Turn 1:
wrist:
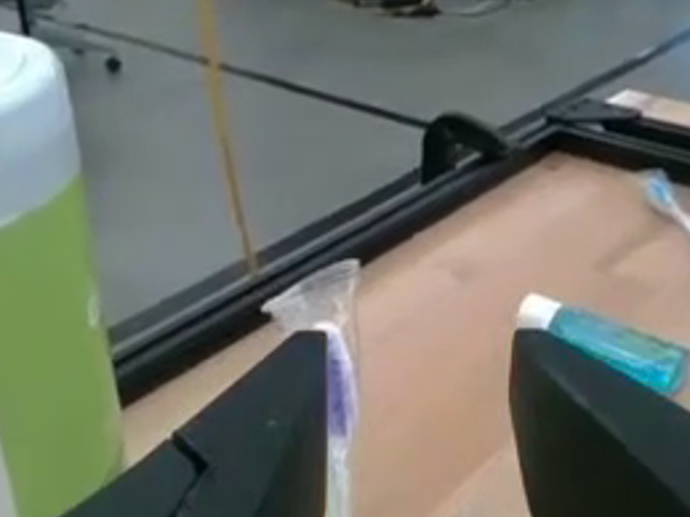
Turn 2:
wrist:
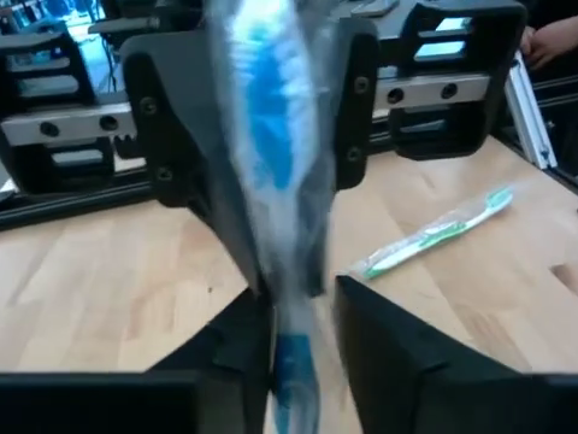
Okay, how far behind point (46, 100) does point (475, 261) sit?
about 226 millimetres
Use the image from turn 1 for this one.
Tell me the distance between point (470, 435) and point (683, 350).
about 122 millimetres
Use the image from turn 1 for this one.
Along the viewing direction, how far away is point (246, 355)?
about 476 millimetres
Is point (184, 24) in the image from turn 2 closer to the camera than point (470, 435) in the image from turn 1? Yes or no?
yes
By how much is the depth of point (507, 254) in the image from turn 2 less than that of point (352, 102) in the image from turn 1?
3046 millimetres
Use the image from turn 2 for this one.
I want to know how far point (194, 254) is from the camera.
about 414 millimetres
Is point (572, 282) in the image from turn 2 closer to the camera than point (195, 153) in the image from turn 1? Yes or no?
yes
